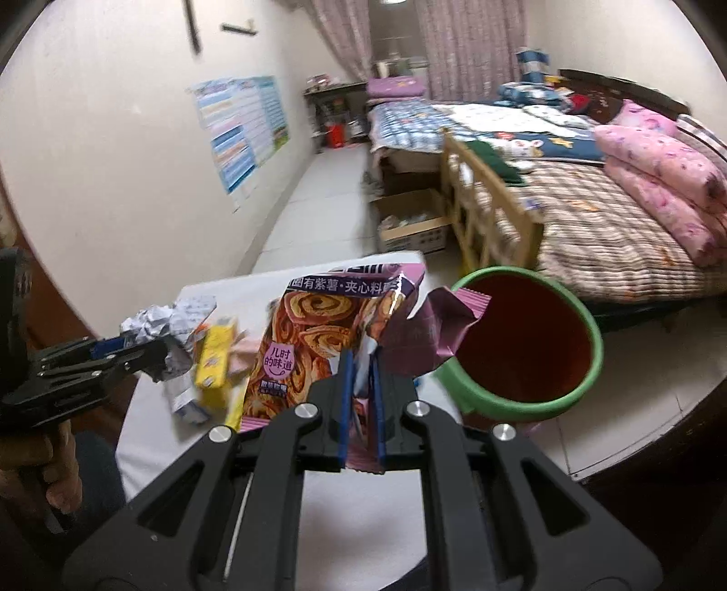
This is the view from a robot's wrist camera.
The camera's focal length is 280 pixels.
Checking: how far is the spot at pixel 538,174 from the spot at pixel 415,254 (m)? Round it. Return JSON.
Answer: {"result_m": 0.8}
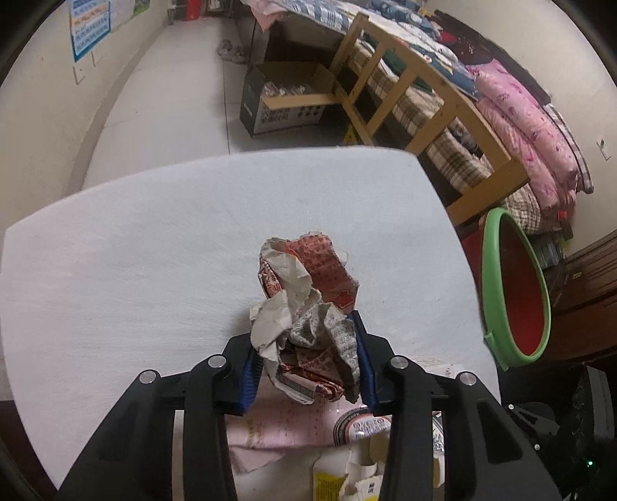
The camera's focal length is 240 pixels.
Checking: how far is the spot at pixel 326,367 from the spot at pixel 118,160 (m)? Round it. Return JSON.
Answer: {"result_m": 1.0}
